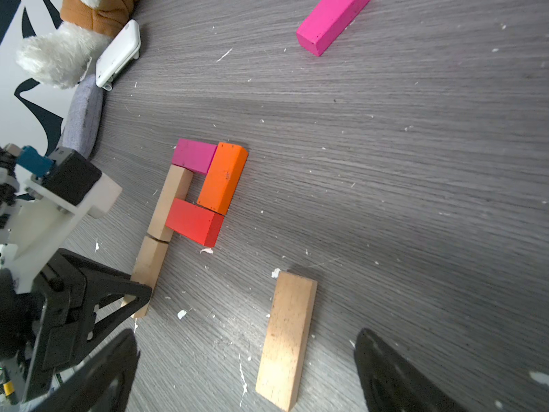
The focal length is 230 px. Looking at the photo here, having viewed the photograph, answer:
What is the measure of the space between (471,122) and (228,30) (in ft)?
0.861

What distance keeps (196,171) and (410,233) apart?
185 mm

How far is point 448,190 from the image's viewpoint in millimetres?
146

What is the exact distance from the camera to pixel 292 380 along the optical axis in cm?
14.2

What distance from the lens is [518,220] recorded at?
131 mm

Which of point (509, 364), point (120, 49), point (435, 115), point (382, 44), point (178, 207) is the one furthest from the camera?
point (120, 49)

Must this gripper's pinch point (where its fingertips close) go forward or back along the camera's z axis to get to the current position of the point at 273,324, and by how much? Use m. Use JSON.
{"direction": "forward", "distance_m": 0.061}

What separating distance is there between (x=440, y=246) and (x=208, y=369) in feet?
0.609

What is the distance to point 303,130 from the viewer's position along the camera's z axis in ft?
0.651

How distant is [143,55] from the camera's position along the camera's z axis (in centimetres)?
36.9

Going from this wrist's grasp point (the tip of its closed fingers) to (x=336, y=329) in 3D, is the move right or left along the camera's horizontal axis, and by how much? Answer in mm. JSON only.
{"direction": "right", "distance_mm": 48}

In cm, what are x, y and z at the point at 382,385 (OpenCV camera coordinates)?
(3.7, 5.8, 8.3)

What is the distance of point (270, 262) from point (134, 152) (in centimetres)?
26.2

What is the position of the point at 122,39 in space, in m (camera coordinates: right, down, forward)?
(-0.257, -0.262, 0.363)

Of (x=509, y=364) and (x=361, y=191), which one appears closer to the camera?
(x=509, y=364)

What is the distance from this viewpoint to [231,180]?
0.204 m

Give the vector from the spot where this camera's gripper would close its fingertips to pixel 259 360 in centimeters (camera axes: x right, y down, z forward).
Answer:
(-0.2, 5.5, 7.4)

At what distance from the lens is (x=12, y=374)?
134 millimetres

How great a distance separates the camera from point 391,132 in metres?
0.167

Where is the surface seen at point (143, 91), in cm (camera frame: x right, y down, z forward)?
(-20.5, -16.6, 34.0)

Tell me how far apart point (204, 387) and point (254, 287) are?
8.8 centimetres

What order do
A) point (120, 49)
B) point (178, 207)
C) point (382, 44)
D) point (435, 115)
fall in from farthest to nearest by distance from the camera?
point (120, 49)
point (178, 207)
point (382, 44)
point (435, 115)

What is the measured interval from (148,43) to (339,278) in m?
0.449

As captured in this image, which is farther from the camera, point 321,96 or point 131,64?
point 131,64

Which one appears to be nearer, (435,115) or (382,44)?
(435,115)

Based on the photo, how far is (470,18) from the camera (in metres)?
0.164

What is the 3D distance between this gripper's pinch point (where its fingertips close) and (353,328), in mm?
82
